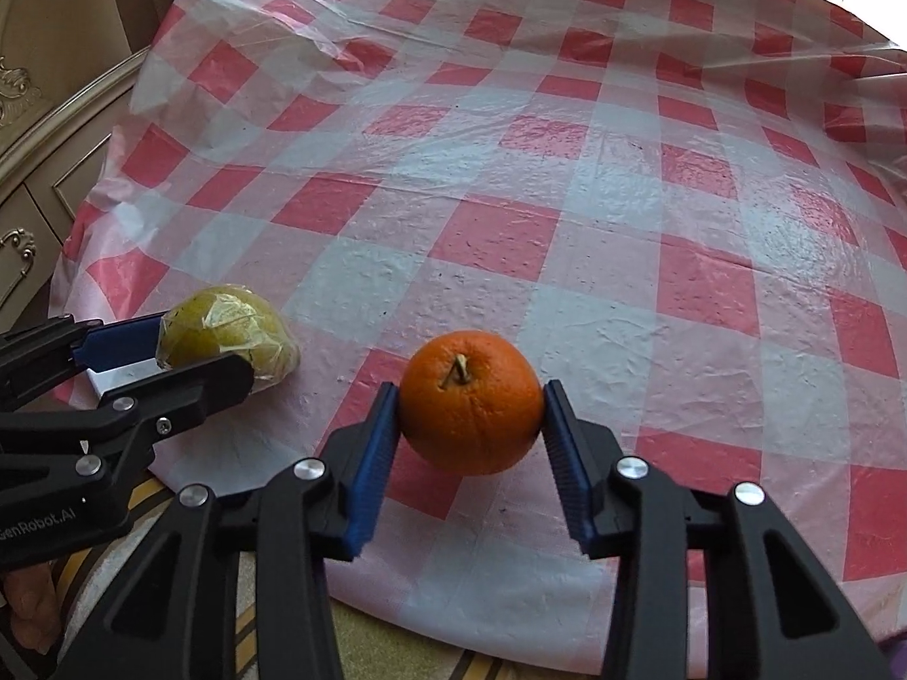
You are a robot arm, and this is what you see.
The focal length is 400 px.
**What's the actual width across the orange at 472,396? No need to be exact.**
around 40 mm

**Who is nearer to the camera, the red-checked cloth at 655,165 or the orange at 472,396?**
the orange

